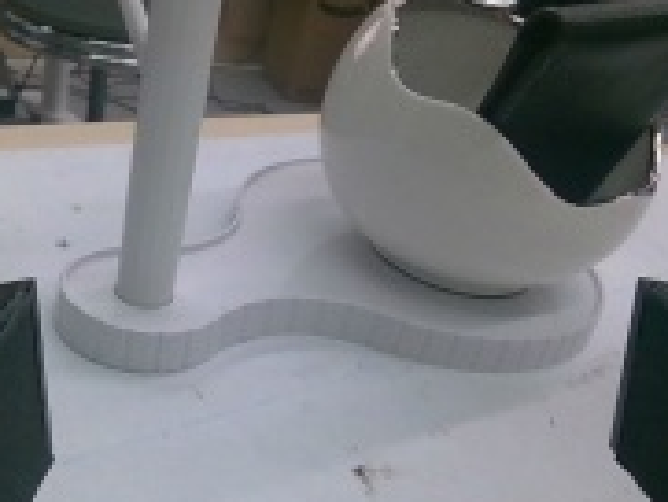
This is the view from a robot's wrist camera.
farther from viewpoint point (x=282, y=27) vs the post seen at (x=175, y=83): point (x=282, y=27)
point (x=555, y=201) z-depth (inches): 11.1
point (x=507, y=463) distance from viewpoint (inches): 10.3
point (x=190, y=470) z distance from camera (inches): 8.7
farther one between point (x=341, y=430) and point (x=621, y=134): point (x=621, y=134)
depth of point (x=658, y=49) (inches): 11.5
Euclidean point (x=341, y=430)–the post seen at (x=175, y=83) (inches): 4.7
